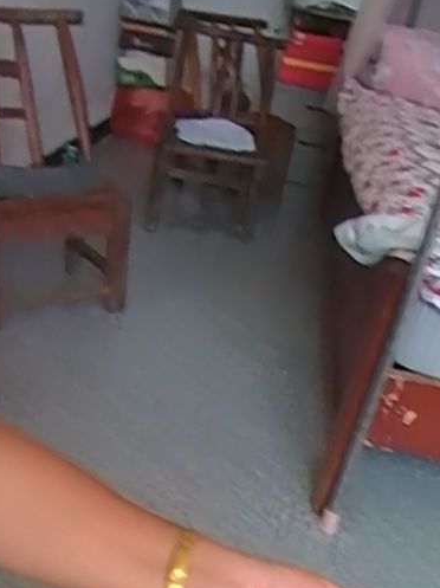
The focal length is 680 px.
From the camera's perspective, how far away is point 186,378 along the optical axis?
1.442m

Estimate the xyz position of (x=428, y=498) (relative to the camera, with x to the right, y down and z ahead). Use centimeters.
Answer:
(37.4, 36.7, 119.6)

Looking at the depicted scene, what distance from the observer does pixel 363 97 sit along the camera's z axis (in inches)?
72.39

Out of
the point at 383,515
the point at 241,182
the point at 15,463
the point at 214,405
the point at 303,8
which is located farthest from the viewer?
the point at 303,8

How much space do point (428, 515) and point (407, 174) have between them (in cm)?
59.1

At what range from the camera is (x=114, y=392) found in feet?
4.397

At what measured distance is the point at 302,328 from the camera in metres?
1.710

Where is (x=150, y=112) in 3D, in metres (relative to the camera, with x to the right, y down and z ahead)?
(-0.261, -0.675, 2.587)

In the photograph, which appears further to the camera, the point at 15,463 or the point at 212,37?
the point at 212,37

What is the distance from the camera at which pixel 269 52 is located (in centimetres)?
212.5

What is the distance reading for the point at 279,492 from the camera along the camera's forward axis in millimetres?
1180

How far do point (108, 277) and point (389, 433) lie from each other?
74.4 centimetres

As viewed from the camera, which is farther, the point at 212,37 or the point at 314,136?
the point at 314,136

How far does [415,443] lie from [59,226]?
82.8 centimetres

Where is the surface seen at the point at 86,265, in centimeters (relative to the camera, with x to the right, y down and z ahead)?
(-33.0, -6.9, 167.8)

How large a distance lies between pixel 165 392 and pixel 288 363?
0.318 metres

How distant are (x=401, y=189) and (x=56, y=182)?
71.1cm

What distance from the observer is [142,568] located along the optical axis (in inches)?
14.68

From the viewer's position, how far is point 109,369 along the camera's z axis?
1.423 metres

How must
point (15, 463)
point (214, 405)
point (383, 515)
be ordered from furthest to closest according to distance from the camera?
point (214, 405) > point (383, 515) > point (15, 463)

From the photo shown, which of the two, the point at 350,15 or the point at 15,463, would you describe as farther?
the point at 350,15

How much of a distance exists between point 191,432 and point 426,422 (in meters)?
0.452

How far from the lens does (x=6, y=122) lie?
58.70 inches
